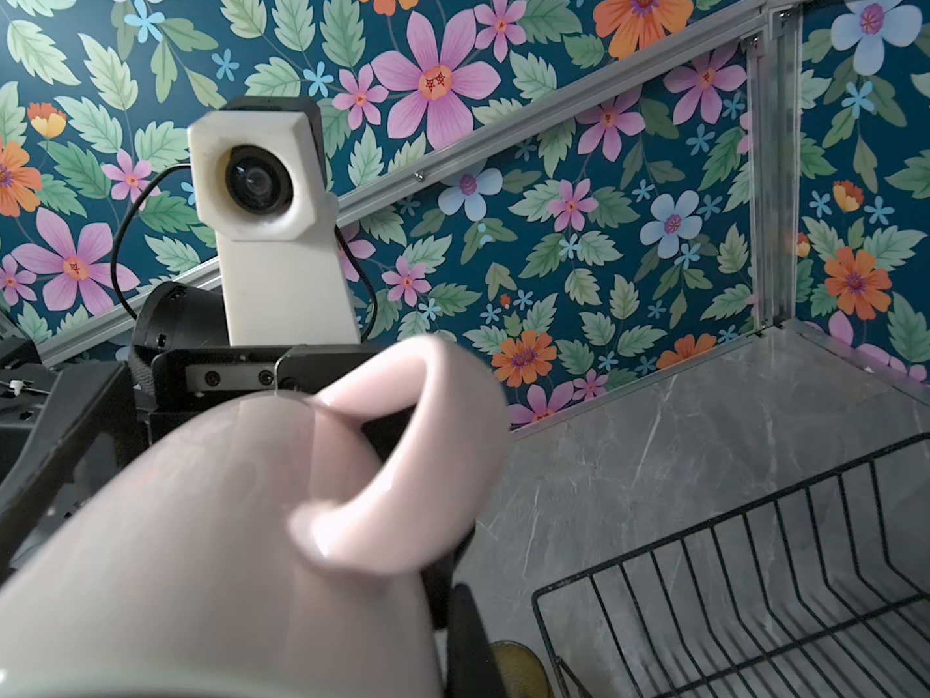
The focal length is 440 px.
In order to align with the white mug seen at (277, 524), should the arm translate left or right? left
